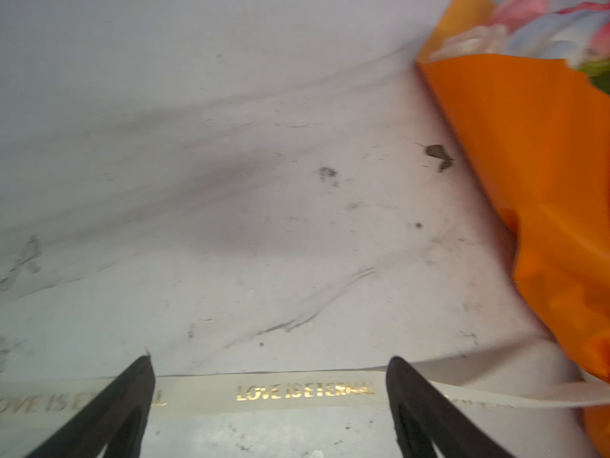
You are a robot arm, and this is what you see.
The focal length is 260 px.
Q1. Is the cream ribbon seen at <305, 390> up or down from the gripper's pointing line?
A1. Down.

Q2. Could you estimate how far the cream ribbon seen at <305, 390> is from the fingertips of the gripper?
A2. Roughly 13.8 cm.

